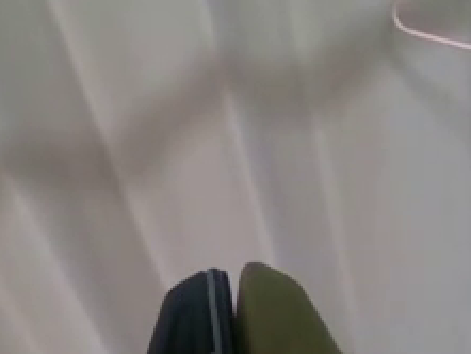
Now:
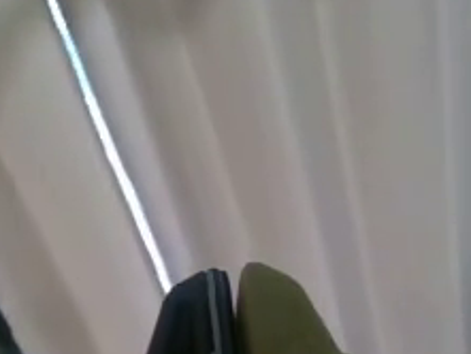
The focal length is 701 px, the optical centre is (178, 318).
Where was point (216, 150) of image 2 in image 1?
out of view
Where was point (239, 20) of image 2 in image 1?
[27, 248]
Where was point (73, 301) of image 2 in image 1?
out of view
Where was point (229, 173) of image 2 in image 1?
out of view
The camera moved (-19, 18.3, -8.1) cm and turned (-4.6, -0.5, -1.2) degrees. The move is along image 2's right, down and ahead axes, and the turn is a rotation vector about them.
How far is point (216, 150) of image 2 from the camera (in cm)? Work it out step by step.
Match in image 1: out of view, so can't triangulate
Estimated depth: about 82.5 cm
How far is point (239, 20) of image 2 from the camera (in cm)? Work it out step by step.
Match in image 1: (27, 248)
Lens distortion: small
With the camera's turn undone = (27, 248) rotated by (4.6, 0.5, 1.2) degrees = (34, 188)
Disparity in x = 34 - 239 = -205 px
Pixels from centre = 34 - 178 = -144 px
Depth = (focal length * move right - pixels from centre * move ahead) / disparity = (701 * (-19) - (-144) * (-8.1)) / (-205) = (-13319 - 1166.4) / (-205) = -14485.4 / (-205) = 70.7 cm
